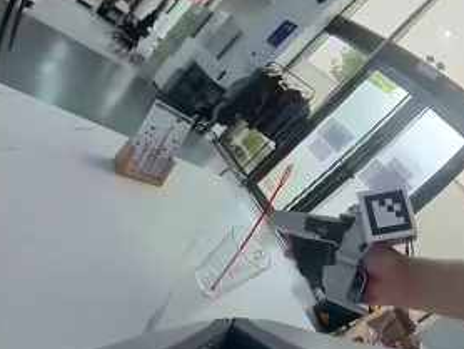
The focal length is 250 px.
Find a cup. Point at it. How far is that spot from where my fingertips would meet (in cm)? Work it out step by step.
Where the fingertips would meet: pixel (241, 313), depth ≈ 11.0 cm
Cup: pixel (219, 274), depth ≈ 37.5 cm
Forward = object depth - fingertip depth = 37.5 - 11.0 = 26.5 cm
Right of the fingertips ≈ -1.5 cm
Down from the fingertips ≈ 6.5 cm
Distance = sqrt(forward^2 + right^2 + down^2) = sqrt(26.5^2 + (-1.5)^2 + 6.5^2) = 27.3 cm
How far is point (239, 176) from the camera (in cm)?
353.8
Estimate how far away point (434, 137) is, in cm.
223.7
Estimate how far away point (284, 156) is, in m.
3.29
